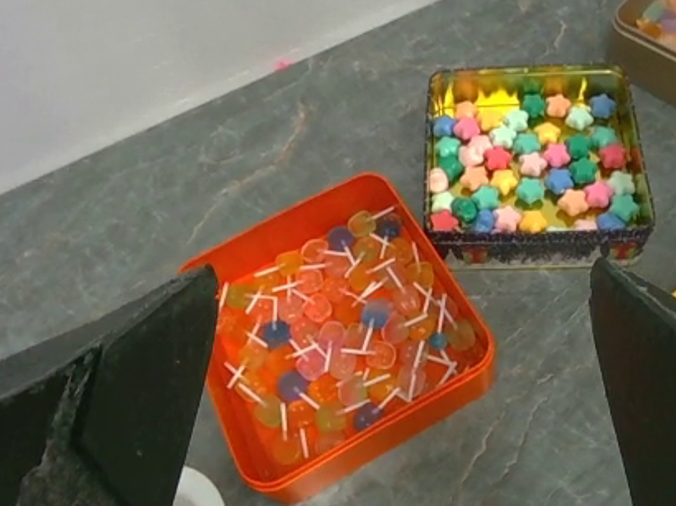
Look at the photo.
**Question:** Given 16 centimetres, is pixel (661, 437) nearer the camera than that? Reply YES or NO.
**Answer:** YES.

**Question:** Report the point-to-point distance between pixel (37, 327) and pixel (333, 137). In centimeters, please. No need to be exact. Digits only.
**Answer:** 30

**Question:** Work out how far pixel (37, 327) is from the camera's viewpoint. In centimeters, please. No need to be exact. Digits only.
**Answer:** 58

